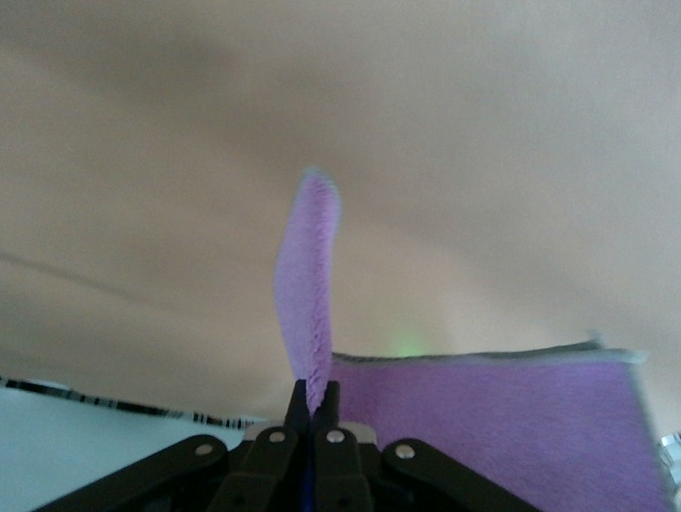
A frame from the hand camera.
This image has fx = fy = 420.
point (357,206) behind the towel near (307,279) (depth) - 254 mm
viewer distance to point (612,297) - 558 mm
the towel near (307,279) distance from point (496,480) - 109 mm
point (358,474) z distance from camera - 95 mm
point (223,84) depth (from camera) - 318 mm
